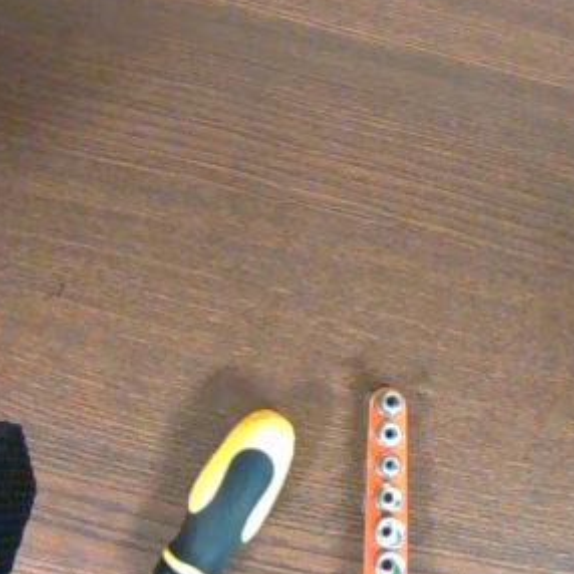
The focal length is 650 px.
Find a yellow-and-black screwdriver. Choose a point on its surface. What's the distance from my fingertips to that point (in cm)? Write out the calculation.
Where the fingertips would meet: pixel (338, 454), depth ≈ 9.5 cm
Yellow-and-black screwdriver: pixel (245, 472), depth ≈ 24.8 cm
Forward = object depth - fingertip depth = 24.8 - 9.5 = 15.3 cm
Right of the fingertips ≈ -3.7 cm
Down from the fingertips ≈ 6.1 cm
Straight-line distance = √(forward² + right² + down²) = √(15.3² + (-3.7)² + 6.1²) = 16.9 cm
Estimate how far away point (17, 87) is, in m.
0.332
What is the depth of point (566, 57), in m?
0.369
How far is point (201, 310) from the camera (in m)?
0.299
